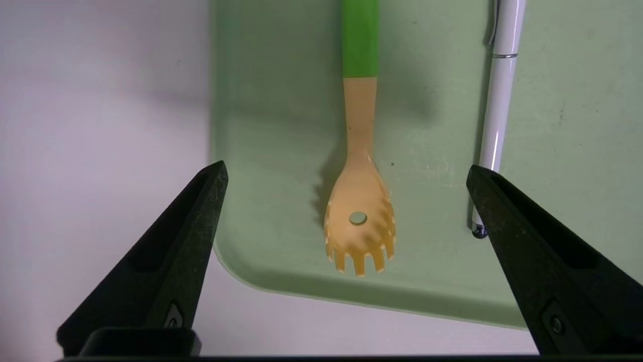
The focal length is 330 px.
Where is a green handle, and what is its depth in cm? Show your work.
Location: (355, 52)
Edges: (342, 38), (377, 38)
Size in pixels = 377 - 342 = 35 px
Actual size ≈ 1.4 cm
Depth = focal length × actual size / size in pixels = 330 × 1.4 / 35 = 13.2 cm
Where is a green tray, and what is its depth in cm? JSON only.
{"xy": [572, 162], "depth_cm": 15.7}
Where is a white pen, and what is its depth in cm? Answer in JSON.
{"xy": [505, 19], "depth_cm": 12.7}
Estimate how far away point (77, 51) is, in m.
0.149
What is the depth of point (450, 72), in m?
0.142
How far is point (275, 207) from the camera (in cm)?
17.8
